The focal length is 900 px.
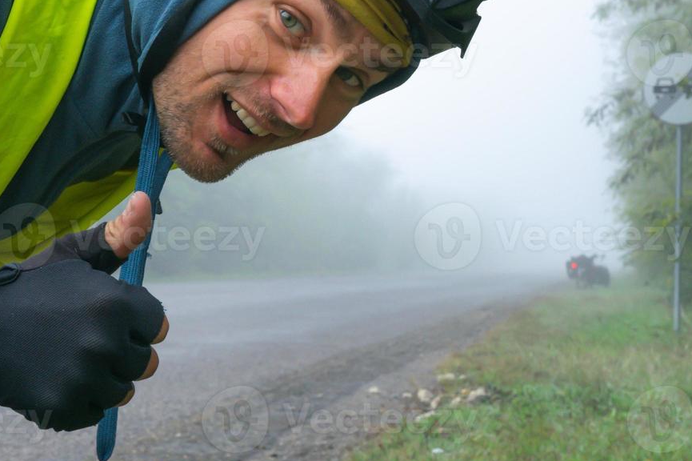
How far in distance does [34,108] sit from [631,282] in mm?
34214

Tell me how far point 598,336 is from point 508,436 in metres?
6.65

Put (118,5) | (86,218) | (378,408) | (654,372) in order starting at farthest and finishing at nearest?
1. (654,372)
2. (378,408)
3. (86,218)
4. (118,5)

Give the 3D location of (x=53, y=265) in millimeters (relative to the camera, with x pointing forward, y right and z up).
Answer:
(1330, -439, -52)

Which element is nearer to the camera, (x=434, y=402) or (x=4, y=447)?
(x=4, y=447)

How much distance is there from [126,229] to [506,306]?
17.4 m

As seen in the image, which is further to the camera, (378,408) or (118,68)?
(378,408)

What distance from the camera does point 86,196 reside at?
204 cm

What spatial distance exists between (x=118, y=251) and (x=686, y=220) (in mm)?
8879

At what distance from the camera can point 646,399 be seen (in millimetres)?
5988

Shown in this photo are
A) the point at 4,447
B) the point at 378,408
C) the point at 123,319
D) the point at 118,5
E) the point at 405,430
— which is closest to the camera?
the point at 123,319

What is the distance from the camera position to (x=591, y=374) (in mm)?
6997

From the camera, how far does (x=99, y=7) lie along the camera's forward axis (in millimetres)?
1657

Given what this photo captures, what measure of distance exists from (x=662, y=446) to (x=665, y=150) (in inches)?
495

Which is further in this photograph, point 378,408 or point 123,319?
point 378,408

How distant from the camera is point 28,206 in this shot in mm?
1762

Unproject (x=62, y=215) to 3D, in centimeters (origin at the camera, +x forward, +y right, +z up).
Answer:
(204, -65, 3)

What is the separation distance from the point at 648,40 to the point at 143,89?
12107 mm

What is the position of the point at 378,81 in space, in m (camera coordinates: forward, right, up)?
(1.90, 0.06, 0.31)

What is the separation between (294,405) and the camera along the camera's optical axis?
5701mm

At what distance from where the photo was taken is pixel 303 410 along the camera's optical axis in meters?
5.55

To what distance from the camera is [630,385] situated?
6644 millimetres

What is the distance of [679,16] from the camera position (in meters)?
14.2
